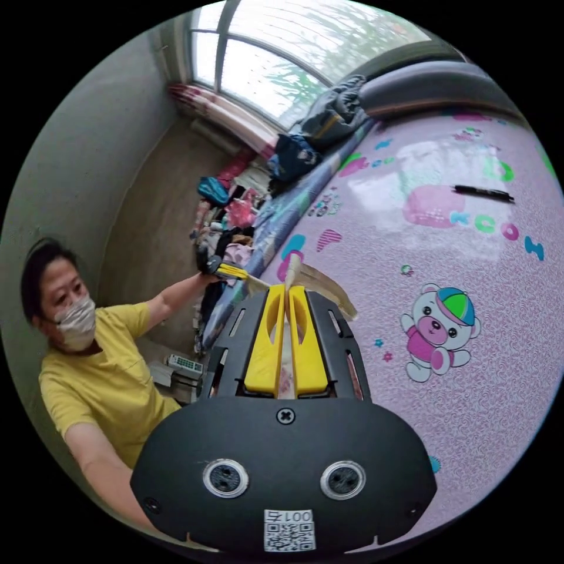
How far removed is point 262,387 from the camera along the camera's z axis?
0.059 metres

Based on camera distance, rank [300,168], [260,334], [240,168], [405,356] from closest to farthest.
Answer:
[260,334]
[405,356]
[300,168]
[240,168]

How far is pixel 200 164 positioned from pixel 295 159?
254.7cm

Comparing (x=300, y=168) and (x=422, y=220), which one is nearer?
(x=422, y=220)

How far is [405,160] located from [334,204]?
315mm

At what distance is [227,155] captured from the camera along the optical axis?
2.266 m

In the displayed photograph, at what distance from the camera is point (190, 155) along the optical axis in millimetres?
2097

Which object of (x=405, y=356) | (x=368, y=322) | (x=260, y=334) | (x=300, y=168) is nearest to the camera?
(x=260, y=334)

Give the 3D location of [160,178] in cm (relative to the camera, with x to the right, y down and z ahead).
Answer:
(-225.5, -200.7, 213.9)

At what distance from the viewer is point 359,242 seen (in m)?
0.400

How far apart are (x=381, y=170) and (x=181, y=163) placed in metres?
3.294

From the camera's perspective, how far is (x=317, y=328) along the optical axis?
83 millimetres

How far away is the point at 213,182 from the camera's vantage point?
2.041 meters

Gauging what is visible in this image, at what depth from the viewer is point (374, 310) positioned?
0.970ft

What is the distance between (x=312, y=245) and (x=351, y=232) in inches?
6.42

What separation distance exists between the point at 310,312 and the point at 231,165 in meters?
2.932

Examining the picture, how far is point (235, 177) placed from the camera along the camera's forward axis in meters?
2.127

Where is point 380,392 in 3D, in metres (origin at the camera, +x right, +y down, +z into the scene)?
(0.160, 0.172, 0.215)

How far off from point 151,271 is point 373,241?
12.738 ft

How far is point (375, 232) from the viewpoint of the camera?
14.53 inches

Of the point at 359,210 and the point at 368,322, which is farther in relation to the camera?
the point at 359,210

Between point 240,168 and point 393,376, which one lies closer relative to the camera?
point 393,376

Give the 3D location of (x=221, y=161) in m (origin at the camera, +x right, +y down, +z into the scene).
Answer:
(-1.097, -2.231, 2.290)
